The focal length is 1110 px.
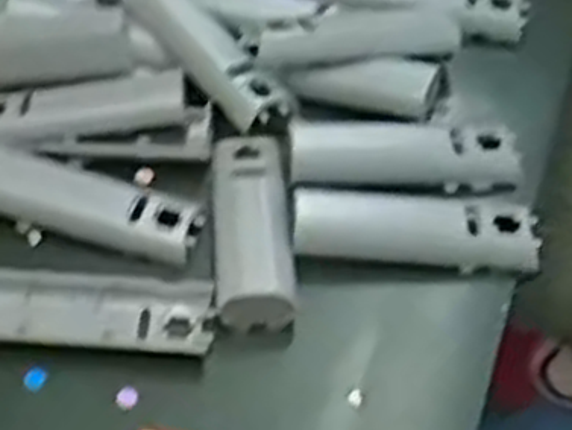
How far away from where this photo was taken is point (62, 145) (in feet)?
1.680

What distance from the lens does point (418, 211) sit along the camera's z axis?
1.612 ft

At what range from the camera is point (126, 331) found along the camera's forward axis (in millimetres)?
451

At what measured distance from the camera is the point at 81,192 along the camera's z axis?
1.626 feet

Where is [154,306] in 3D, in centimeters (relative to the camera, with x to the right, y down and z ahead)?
(-5.6, 3.8, 46.4)

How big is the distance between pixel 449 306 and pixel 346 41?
14.9 centimetres

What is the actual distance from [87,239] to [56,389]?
0.078m

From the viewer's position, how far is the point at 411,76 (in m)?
0.550

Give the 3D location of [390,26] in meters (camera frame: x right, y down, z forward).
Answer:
(0.052, -0.094, 0.573)

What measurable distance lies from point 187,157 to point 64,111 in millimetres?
66

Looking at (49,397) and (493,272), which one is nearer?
(49,397)

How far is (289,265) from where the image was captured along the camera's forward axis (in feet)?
1.543

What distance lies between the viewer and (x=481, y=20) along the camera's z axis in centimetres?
59.4

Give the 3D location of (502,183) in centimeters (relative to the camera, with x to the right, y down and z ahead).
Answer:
(10.0, -1.4, 52.9)

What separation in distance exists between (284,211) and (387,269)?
51 millimetres

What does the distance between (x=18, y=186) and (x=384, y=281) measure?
0.168 meters

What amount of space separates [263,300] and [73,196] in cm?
10.4

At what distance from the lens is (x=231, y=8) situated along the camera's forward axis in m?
0.582

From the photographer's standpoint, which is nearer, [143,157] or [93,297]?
[93,297]

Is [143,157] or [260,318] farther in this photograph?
[143,157]

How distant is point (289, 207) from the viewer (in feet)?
1.581
